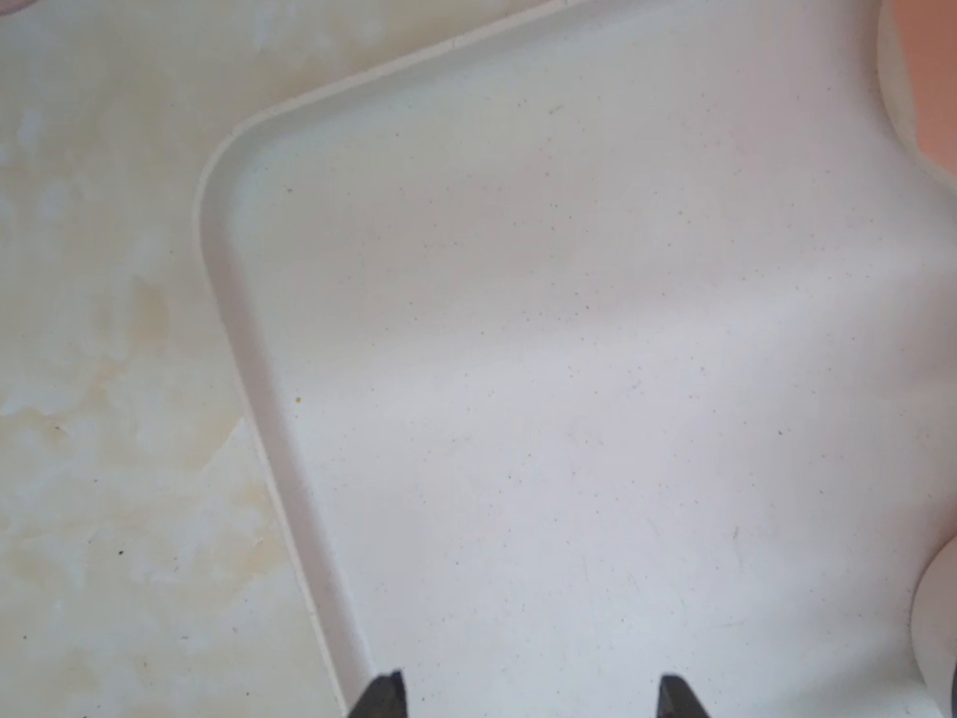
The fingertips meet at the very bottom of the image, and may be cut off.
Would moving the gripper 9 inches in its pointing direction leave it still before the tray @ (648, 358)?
No
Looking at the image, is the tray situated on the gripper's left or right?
Right
